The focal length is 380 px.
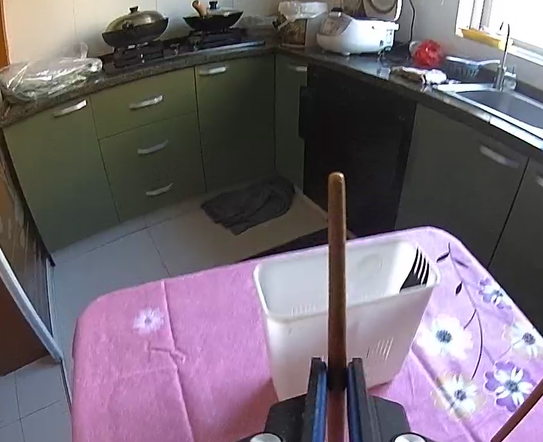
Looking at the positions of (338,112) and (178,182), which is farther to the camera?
(178,182)

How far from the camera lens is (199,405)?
1.181 feet

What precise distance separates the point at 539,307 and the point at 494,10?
1.298 metres

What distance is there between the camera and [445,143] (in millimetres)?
1002

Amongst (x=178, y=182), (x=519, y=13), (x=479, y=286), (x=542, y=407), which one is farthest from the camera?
(x=178, y=182)

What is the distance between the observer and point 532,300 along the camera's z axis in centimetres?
85.3

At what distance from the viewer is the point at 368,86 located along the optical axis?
3.981 feet

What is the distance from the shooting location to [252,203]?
1948 mm

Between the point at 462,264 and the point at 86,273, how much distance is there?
5.269ft

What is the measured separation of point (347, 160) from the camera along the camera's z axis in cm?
145.0

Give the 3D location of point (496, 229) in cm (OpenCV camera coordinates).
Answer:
(61.9, 0.7, 91.7)

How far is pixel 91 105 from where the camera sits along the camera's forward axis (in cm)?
140.0

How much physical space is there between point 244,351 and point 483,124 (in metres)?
0.838

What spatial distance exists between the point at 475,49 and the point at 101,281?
1.896 metres

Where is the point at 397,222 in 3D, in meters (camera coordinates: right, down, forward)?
(0.452, 0.001, 1.318)

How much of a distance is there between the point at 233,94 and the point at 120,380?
152.9 cm

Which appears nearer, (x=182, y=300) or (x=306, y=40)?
(x=182, y=300)

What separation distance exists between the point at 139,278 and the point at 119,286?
9.8 cm

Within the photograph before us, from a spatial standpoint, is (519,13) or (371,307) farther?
(519,13)

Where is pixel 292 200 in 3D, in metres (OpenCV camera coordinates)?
(0.109, -0.106, 1.979)

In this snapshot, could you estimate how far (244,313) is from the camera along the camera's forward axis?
0.463 m

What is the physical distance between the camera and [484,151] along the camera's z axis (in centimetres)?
86.8

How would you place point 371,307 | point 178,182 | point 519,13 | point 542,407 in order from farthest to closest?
point 178,182
point 519,13
point 542,407
point 371,307
